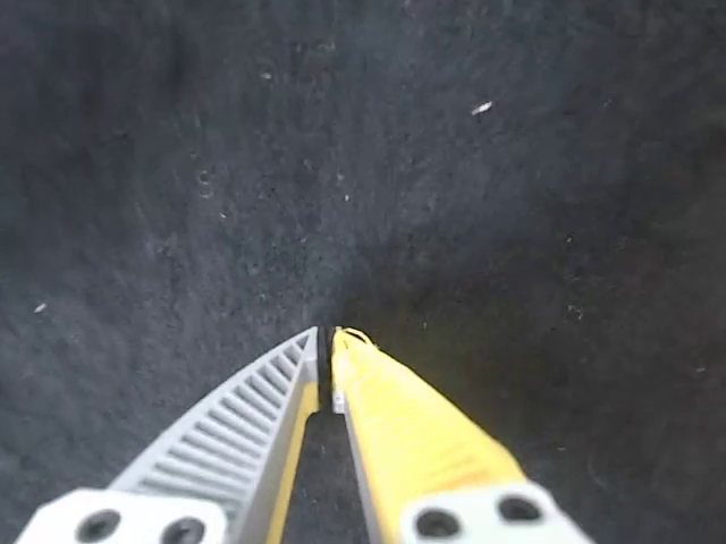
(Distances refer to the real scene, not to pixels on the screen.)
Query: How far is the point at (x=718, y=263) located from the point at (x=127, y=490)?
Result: roughly 13 centimeters
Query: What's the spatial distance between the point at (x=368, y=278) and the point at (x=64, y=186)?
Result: It comes to 7 centimeters.
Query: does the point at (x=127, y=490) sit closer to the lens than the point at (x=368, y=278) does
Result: Yes.
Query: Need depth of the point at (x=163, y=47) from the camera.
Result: Looks like 11 centimeters.
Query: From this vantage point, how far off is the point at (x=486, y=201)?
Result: Around 12 centimeters.
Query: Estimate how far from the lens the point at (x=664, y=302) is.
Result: Looks like 12 centimeters.
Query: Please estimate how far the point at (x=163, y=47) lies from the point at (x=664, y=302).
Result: Best guess: 12 centimeters.
